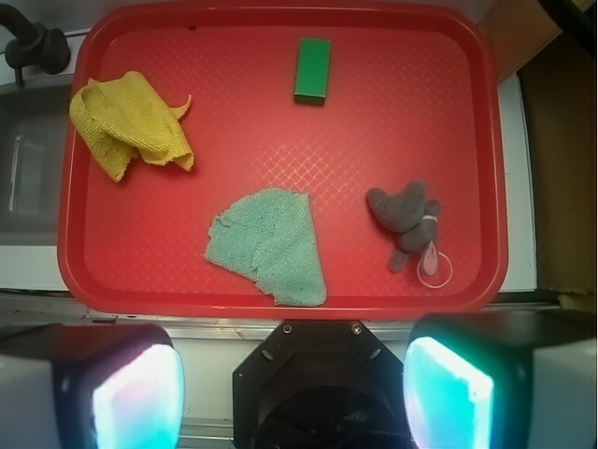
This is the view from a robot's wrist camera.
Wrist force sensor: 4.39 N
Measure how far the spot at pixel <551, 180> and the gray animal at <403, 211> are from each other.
around 161 mm

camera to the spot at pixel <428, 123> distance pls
around 293 mm

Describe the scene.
A red tray holds a yellow cloth, a green block, a teal cloth and a small gray plush toy. It sits beside a sink with a dark faucet. Parts of a gripper with glowing lights show at the bottom of the picture.

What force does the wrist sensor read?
4.39 N

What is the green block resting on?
The red tray

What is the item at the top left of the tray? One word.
Cloth

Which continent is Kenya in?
Africa

